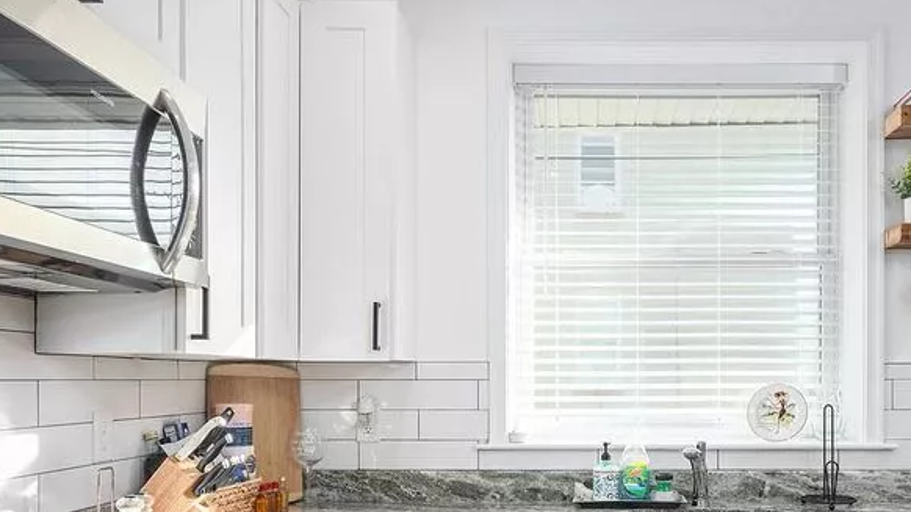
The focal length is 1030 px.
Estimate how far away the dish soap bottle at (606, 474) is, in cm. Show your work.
Edge pixels: (606, 441), (606, 501)
True span ≈ 18.0 cm
Span in pixels = 501 − 441 = 60 px
Depth = focal length × true span ÷ span in pixels = 1030 × 18.0 ÷ 60 = 309.0 cm
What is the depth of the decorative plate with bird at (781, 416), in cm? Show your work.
Edge pixels: (746, 413), (808, 413)
True span ≈ 19.4 cm
Span in pixels = 808 − 746 = 62 px
Depth = focal length × true span ÷ span in pixels = 1030 × 19.4 ÷ 62 = 322.3 cm
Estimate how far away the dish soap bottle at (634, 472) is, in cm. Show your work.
Edge pixels: (637, 445), (636, 500)
True span ≈ 16.7 cm
Span in pixels = √((637 − 636)² + (500 − 445)²) = 55 px
Depth = focal length × true span ÷ span in pixels = 1030 × 16.7 ÷ 55 = 312.7 cm
